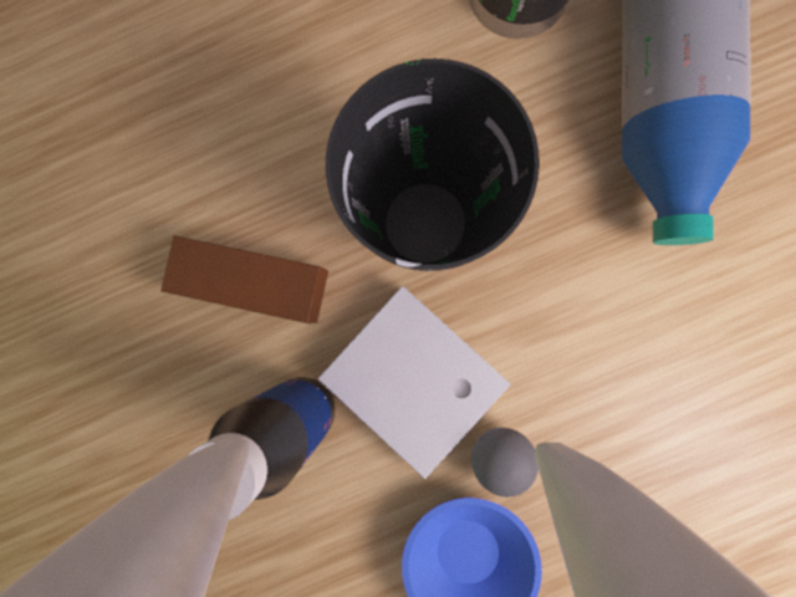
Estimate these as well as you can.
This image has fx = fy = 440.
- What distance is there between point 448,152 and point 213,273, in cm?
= 15.9
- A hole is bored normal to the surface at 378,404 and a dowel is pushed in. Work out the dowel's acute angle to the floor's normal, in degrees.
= 0
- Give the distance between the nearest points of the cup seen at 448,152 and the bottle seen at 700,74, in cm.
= 9.1
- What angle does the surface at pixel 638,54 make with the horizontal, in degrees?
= 73
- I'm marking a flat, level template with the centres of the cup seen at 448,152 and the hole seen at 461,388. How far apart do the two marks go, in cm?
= 10.7
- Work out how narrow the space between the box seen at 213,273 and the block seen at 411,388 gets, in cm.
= 2.7
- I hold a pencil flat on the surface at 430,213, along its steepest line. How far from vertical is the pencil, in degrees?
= 90
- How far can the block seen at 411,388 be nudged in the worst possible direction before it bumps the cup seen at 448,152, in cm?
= 1.4
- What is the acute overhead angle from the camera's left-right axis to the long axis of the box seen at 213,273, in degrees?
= 12
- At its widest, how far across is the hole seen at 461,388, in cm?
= 1.2
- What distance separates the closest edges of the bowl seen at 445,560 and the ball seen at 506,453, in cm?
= 0.5
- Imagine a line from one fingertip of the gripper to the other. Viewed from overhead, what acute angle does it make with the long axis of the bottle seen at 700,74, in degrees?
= 89
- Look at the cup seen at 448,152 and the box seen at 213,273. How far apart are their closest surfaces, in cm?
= 4.0
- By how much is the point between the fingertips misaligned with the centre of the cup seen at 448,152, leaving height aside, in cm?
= 9.1
